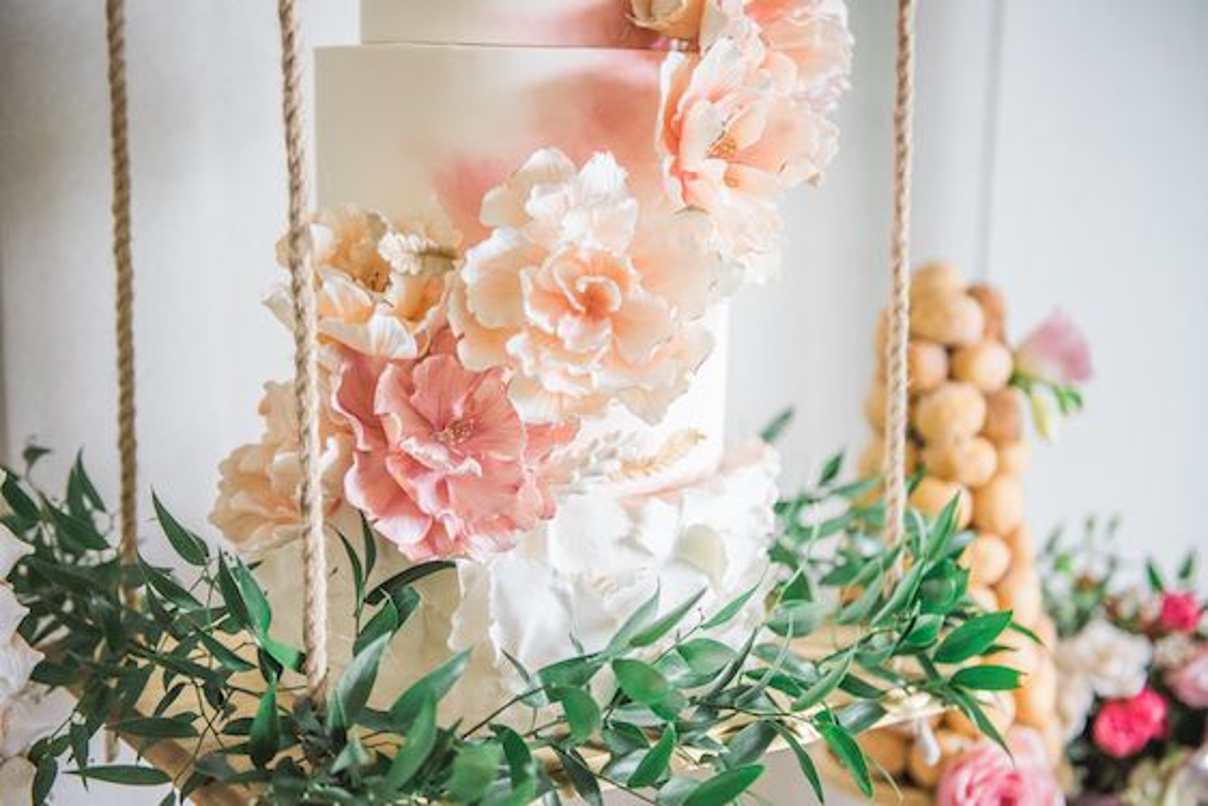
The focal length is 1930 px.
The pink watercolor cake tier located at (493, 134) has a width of 6.4 in.
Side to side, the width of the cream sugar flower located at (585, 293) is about 5.1 in.
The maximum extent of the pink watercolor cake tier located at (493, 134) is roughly 11.2 in.
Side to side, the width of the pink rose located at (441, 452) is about 4.8 in.
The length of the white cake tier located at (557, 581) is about 10.0 in.
